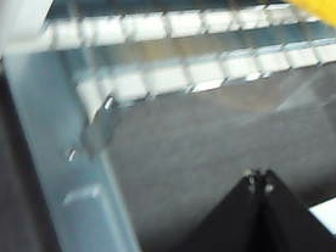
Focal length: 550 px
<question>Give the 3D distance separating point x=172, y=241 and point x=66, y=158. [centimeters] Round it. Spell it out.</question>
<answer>eight centimetres</answer>
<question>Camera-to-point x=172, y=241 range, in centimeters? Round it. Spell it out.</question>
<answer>thirty-two centimetres</answer>
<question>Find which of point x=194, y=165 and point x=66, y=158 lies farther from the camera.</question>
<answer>point x=194, y=165</answer>
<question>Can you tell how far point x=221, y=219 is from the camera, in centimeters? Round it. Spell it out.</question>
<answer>ten centimetres</answer>
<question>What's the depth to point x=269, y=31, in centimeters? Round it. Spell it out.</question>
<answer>thirty-six centimetres</answer>
